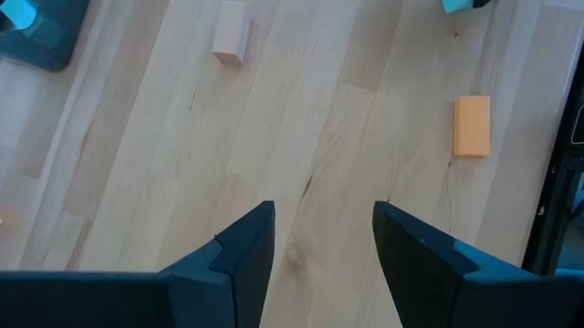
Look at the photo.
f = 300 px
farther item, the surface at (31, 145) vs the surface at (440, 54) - the surface at (31, 145)
